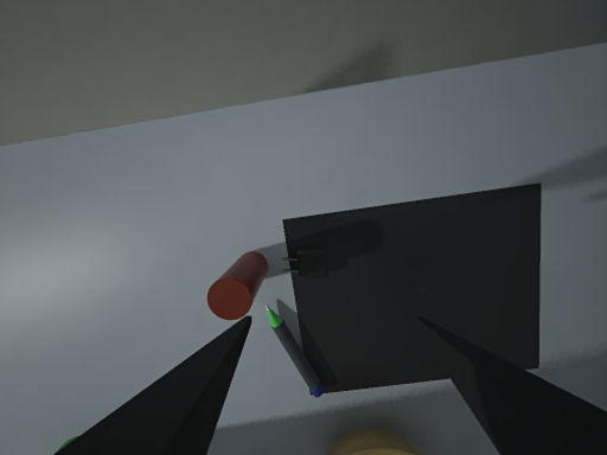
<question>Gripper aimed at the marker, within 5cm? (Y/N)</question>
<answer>N.</answer>
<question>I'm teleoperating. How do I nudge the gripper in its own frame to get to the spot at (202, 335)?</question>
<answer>That's 13.6cm to the left, 9.5cm down and 12.8cm forward.</answer>
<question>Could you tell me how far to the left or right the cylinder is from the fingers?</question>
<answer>6.7cm to the left, approximately.</answer>
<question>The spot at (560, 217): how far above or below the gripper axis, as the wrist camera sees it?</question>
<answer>Should be 4.4cm up.</answer>
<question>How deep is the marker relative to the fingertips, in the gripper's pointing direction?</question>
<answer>11.4cm in the pointing direction.</answer>
